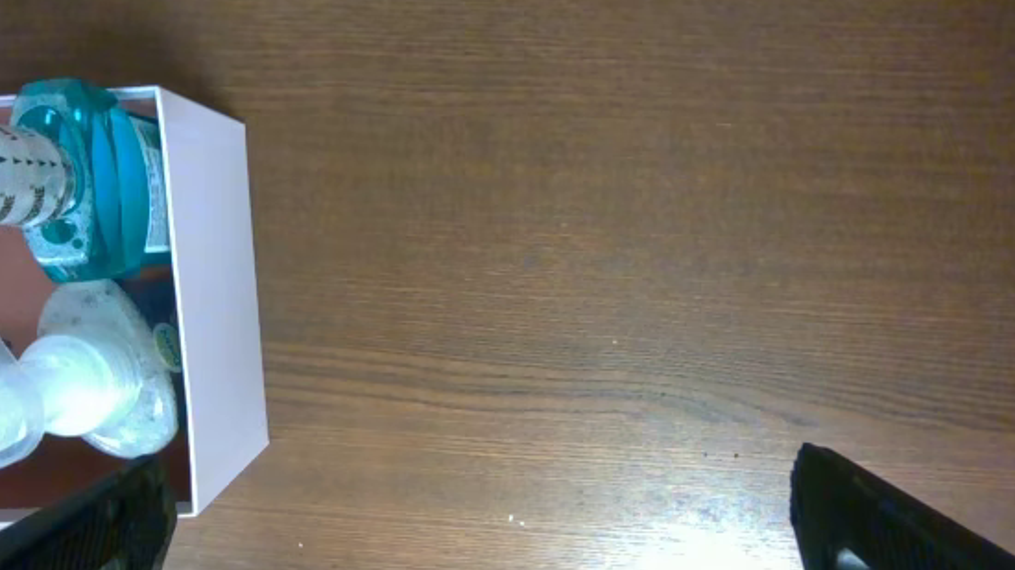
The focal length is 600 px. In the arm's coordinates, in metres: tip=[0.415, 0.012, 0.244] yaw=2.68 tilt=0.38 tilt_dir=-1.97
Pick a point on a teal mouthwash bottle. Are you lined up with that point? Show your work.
Teal mouthwash bottle: at (56, 176)
Where the gripper would land: (473, 309)
Gap right in the picture ~ -0.139 m
Gap up in the picture ~ 0.061 m
Picture right, in the arm's axes = (cos(yaw), sin(yaw)) = (cos(2.68), sin(2.68)) = (-0.895, 0.445)
Picture up, in the arm's axes = (-sin(yaw), cos(yaw)) = (-0.445, -0.895)
Move = gap right * picture right + gap up * picture up = -0.139 * (-0.895, 0.445) + 0.061 * (-0.445, -0.895) = (0.097, -0.116) m
New position = tip + move = (0.415, 0.012) + (0.097, -0.116) = (0.512, -0.104) m
Length of the move = sqrt(0.097**2 + (-0.116)**2) = 0.151 m
Lined up (within 0.02 m)? 0.151 >= 0.02, so no
